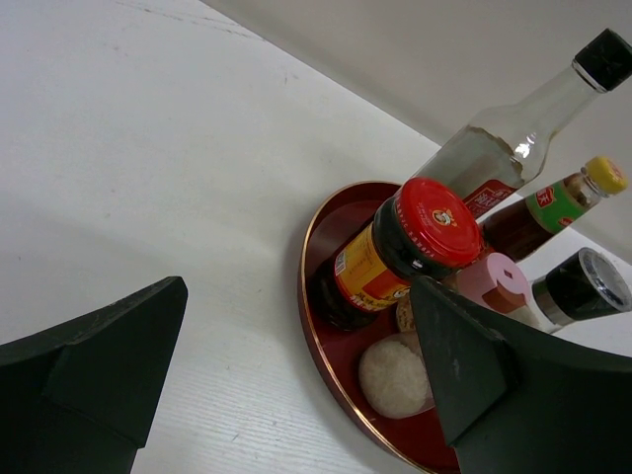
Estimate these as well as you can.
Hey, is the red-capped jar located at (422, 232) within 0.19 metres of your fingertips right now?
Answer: Yes.
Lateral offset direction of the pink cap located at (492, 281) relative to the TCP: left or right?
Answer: Right.
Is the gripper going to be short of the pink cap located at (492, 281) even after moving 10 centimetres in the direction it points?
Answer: No.
